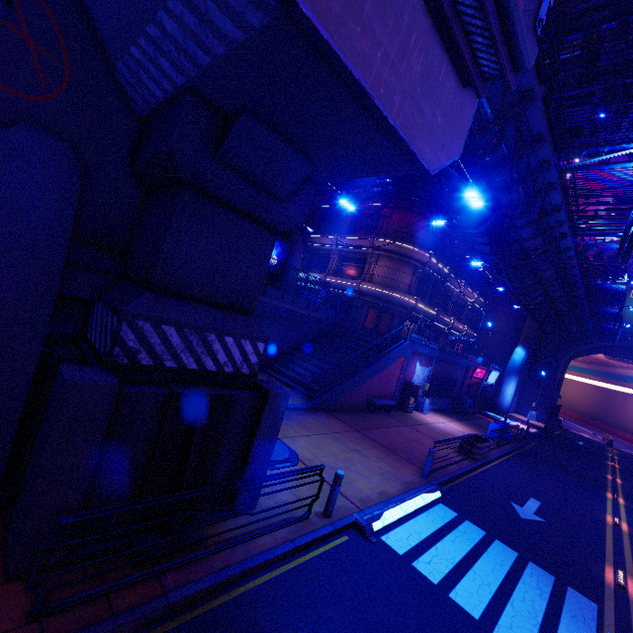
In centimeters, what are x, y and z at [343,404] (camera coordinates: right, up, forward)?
(148, -476, 1720)

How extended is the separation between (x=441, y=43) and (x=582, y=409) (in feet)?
259

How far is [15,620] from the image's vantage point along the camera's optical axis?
370cm

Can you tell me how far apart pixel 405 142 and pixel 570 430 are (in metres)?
52.9

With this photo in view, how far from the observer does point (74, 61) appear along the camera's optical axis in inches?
221

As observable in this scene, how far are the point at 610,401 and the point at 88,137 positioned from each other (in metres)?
78.1

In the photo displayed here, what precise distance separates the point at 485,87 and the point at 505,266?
571 inches

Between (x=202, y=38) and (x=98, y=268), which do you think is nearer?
(x=202, y=38)

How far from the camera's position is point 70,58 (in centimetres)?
557

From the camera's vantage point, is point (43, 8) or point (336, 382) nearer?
point (43, 8)

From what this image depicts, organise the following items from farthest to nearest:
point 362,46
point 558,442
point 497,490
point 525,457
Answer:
point 558,442
point 525,457
point 497,490
point 362,46

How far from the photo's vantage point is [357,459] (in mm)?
11258

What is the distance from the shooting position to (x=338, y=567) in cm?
629

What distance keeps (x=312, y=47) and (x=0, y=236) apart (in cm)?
490

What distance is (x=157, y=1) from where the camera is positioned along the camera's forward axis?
418 cm

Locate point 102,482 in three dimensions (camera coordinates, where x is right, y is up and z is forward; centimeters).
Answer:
(-322, -249, 476)

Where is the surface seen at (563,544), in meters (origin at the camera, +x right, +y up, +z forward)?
(7.86, -7.27, 10.09)

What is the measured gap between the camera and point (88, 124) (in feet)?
19.4

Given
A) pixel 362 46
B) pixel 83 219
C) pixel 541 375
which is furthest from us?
pixel 541 375

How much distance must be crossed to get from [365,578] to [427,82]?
28.4 feet

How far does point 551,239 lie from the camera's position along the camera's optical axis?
16.7 meters

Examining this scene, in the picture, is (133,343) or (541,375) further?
(541,375)

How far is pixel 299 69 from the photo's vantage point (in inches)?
150
